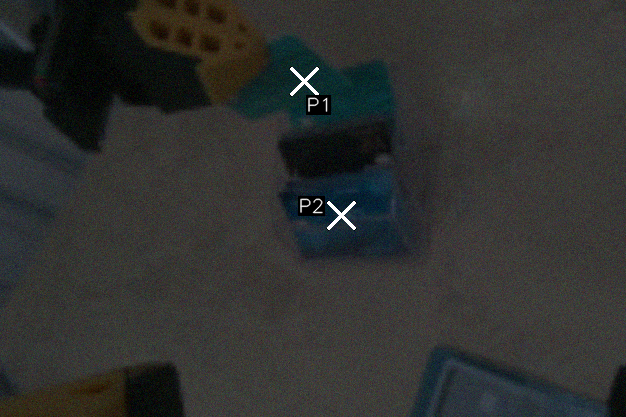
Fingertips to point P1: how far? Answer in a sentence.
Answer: Point P1 is 23.0 cm away.
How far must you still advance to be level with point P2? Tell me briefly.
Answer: Approx. 23.4 cm.
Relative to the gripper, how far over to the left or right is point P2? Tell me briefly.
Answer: Looks like 3.7 cm left.
